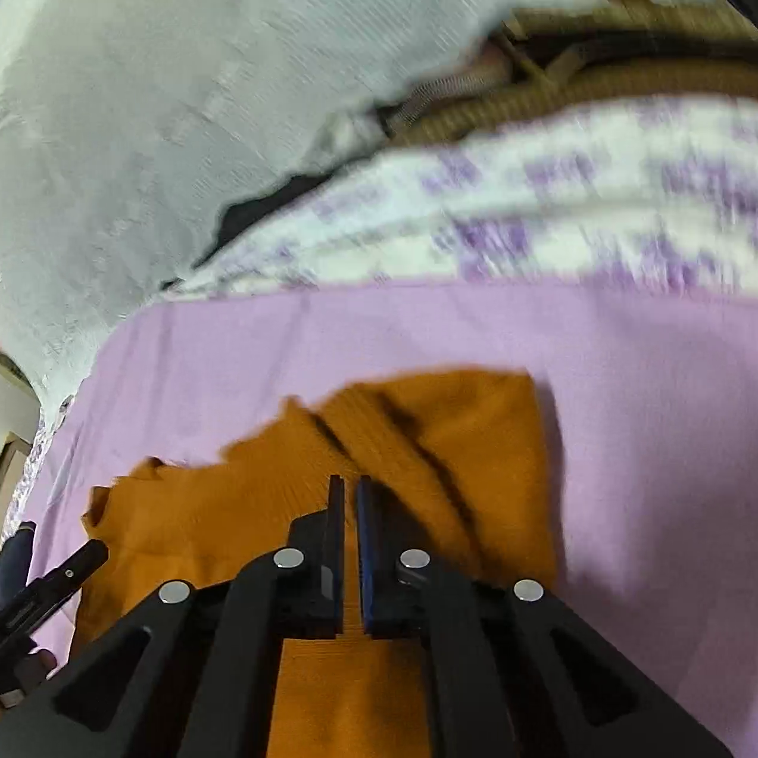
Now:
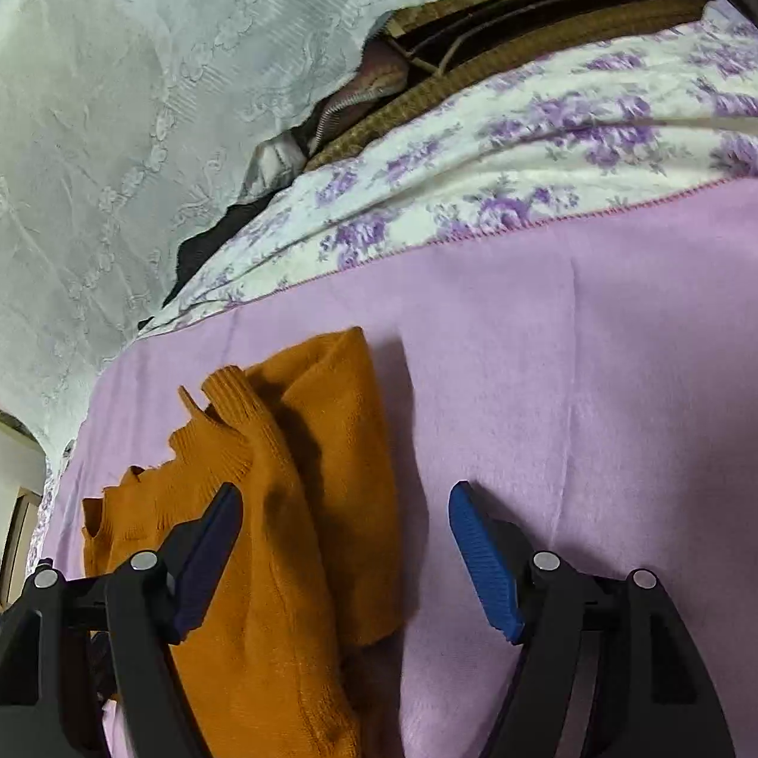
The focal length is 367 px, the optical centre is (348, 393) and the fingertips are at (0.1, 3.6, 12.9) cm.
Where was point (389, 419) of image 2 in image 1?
[551, 489]
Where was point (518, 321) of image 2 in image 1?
[690, 402]
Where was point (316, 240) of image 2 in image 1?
[426, 234]
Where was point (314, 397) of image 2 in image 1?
[468, 452]
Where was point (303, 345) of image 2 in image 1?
[449, 377]
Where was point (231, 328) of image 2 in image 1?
[297, 314]
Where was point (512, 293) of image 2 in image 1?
[683, 370]
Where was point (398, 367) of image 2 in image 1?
[551, 422]
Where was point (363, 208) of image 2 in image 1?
[496, 213]
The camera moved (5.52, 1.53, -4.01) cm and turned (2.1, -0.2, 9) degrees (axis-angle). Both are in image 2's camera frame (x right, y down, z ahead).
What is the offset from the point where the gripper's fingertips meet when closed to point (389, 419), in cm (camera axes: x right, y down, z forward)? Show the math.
Match in image 1: (551, 489)
Lens distortion: too large to triangulate
Depth: about 14.9 cm
Right of the camera = (x - centre x) * depth / focal length = (389 - 348) * 14.9 / 367 = 1.7 cm
Down from the camera = (y - centre y) * depth / focal length = (419 - 393) * 14.9 / 367 = 1.1 cm
From the fingertips = (right, down, depth) - fingertips = (1.7, 1.1, 14.9) - (0.1, 3.6, 12.9) = (1.6, -2.5, 2.0) cm
Between the fingers? no
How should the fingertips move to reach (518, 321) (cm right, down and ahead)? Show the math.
Match in image 1: (690, 402)
Lens distortion: too large to triangulate
Depth: about 12.4 cm
Right of the camera: about 6.3 cm
Down from the camera: about -2.7 cm
From the fingertips = (right, down, depth) - fingertips = (6.3, -2.7, 12.4) - (0.1, 3.6, 12.9) = (6.2, -6.3, -0.5) cm
Between the fingers? no
